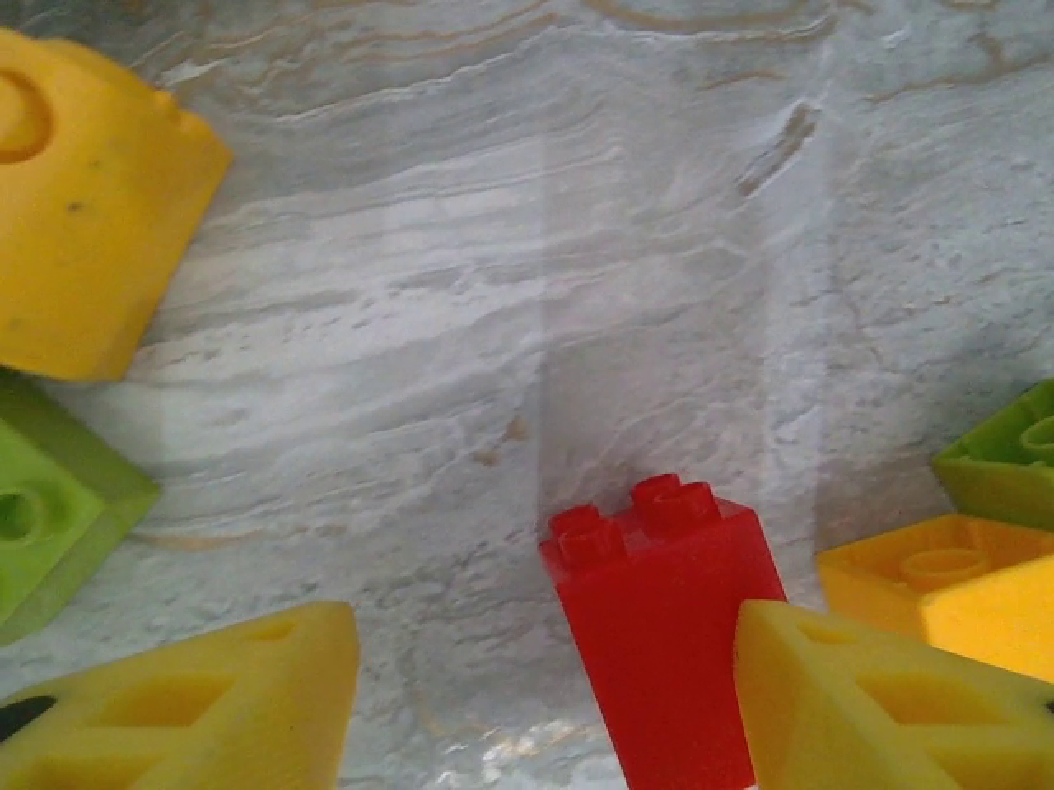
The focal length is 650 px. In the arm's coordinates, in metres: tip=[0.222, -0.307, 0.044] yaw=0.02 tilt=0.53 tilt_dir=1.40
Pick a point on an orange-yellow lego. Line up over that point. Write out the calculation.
Orange-yellow lego: at (83, 198)
Spot straight below the gripper: (527, 591)
Offset right in the image ≈ -0.067 m
Offset up in the image ≈ 0.063 m
Image right, in the arm's axes = (cos(yaw), sin(yaw)) = (cos(0.02), sin(0.02)) = (1.000, 0.020)
Image up, in the arm's axes = (-sin(yaw), cos(yaw)) = (-0.020, 1.000)
Move = offset right * image right + offset up * image up = -0.067 * (1.000, 0.020) + 0.063 * (-0.020, 1.000) = (-0.068, 0.062) m
New position = tip + move = (0.222, -0.307) + (-0.068, 0.062) = (0.154, -0.245) m
Distance to move = sqrt((-0.068)^2 + 0.062^2) = 0.092 m
Lined up before moving (within 0.02 m)? 0.092 >= 0.02, so no
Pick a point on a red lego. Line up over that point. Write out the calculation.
Red lego: at (667, 634)
Spot straight below the gripper: (527, 591)
Offset right in the image ≈ 0.019 m
Offset up in the image ≈ -0.001 m
Image right, in the arm's axes = (cos(yaw), sin(yaw)) = (cos(0.02), sin(0.02)) = (1.000, 0.020)
Image up, in the arm's axes = (-sin(yaw), cos(yaw)) = (-0.020, 1.000)
Move = offset right * image right + offset up * image up = 0.019 * (1.000, 0.020) + (-0.001) * (-0.020, 1.000) = (0.019, -0.001) m
New position = tip + move = (0.222, -0.307) + (0.019, -0.001) = (0.241, -0.308) m
Distance to move = sqrt(0.019^2 + (-0.001)^2) = 0.019 m
Lined up before moving (within 0.02 m)? 0.019 < 0.02, so yes
